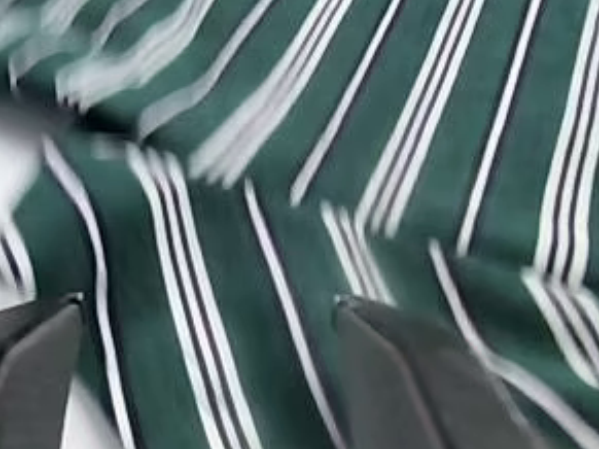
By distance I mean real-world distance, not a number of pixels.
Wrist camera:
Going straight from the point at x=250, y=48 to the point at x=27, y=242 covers 0.092 metres.
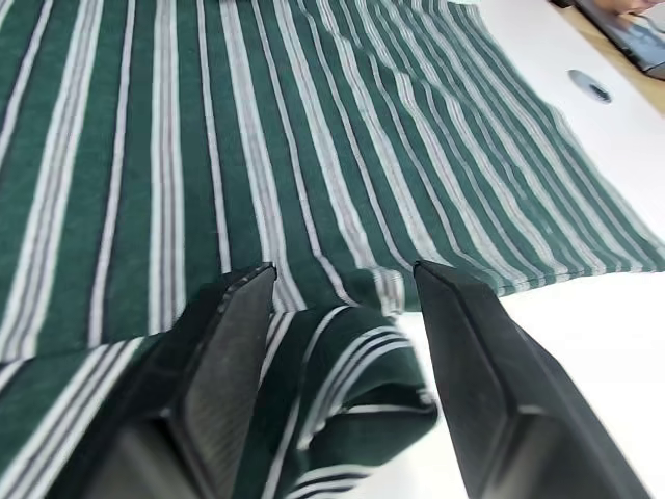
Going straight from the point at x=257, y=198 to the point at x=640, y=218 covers 0.301 metres.
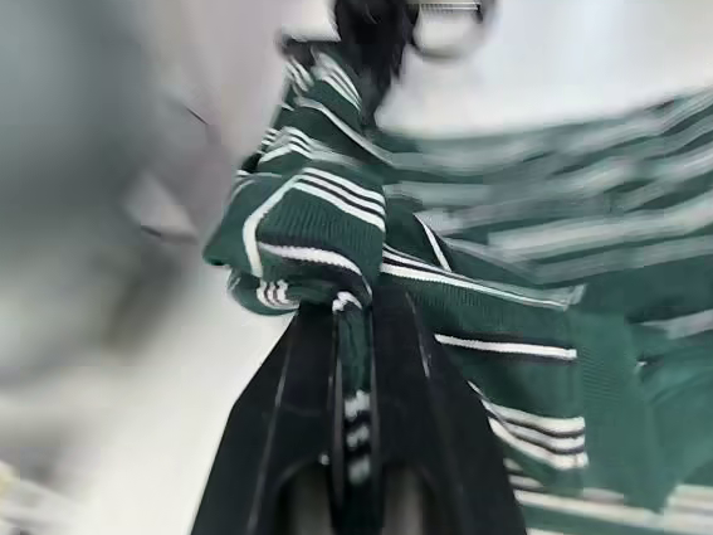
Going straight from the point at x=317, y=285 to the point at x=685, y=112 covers 0.356 metres.
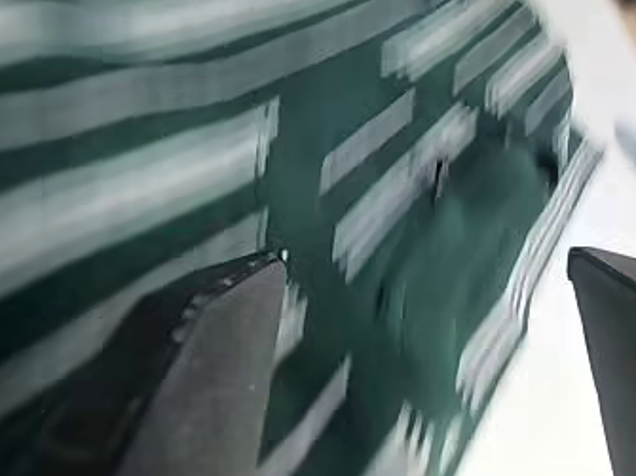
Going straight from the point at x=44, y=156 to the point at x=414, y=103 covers 0.133 metres.
